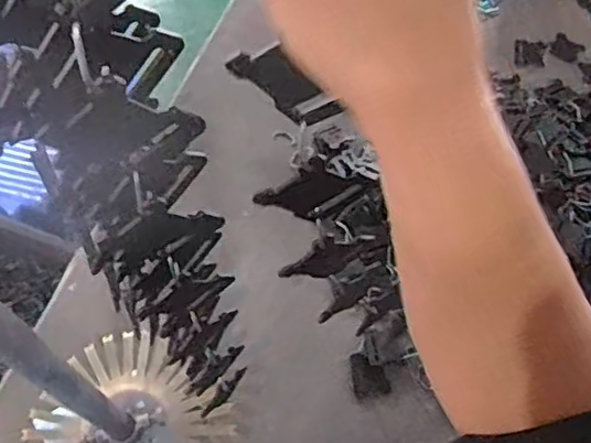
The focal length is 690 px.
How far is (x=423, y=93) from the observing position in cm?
17.0

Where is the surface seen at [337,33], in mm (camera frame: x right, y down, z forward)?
(10, -44, 160)

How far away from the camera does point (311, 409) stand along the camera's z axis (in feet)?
2.575

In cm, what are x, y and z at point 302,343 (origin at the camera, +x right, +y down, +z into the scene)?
(0.9, 14.2, 79.7)

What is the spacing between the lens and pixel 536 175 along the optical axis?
898 millimetres

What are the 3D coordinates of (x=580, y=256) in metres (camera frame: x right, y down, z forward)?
(0.370, 0.045, 0.872)

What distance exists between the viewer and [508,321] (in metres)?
0.253

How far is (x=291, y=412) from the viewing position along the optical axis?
78.7cm

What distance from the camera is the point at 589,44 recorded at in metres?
1.131

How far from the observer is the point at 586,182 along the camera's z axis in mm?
914

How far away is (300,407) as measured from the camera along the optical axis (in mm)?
787

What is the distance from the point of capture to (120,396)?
0.722m
